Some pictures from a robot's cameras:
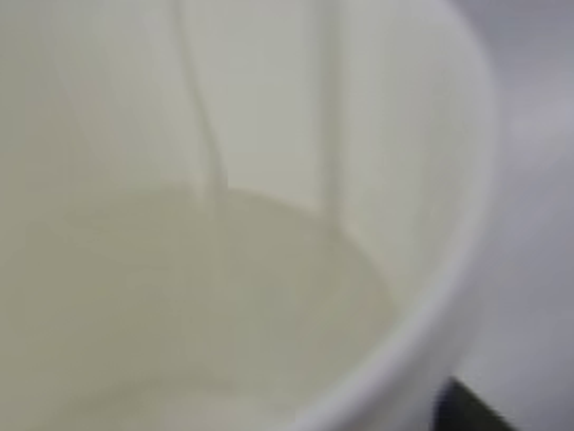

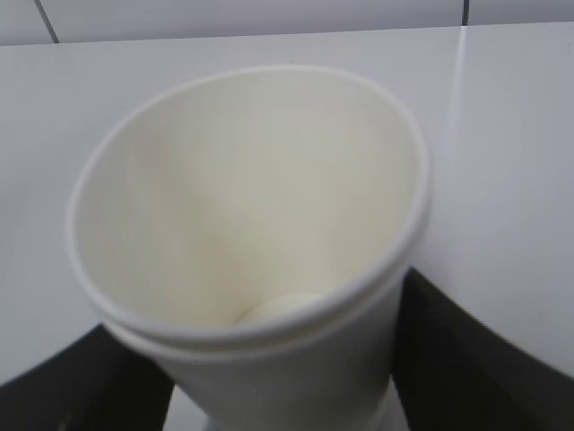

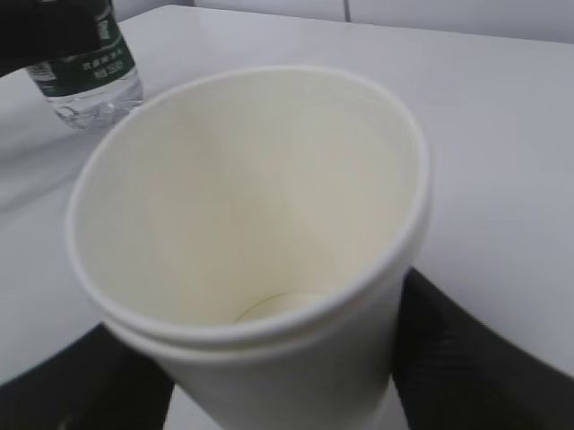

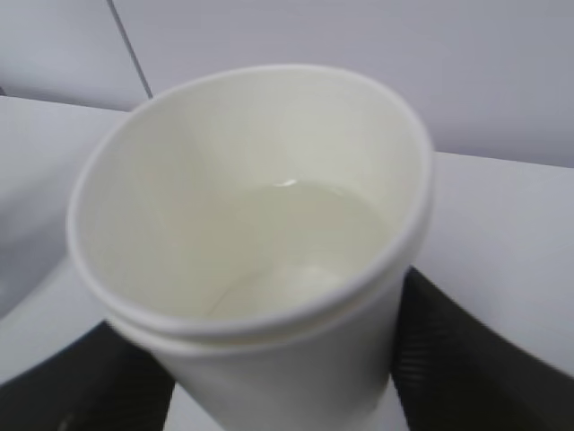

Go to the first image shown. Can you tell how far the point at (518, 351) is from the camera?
8.7 inches
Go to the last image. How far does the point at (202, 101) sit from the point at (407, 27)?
7.9 inches
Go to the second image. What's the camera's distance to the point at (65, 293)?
7.5 inches
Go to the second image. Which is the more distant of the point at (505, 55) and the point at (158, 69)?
the point at (158, 69)
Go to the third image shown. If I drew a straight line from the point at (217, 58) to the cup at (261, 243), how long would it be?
15.2 inches
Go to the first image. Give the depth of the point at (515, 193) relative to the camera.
10.0 inches
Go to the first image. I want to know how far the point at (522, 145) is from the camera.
10.4 inches
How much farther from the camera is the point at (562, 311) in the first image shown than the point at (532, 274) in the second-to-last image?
1.8 inches
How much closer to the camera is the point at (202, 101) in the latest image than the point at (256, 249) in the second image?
1.2 inches
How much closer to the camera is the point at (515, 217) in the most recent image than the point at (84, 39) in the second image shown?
8.8 inches
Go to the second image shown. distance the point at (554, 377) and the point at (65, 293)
7.3 inches
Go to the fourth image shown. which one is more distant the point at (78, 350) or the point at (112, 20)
the point at (112, 20)
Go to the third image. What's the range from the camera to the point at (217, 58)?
19.0 inches
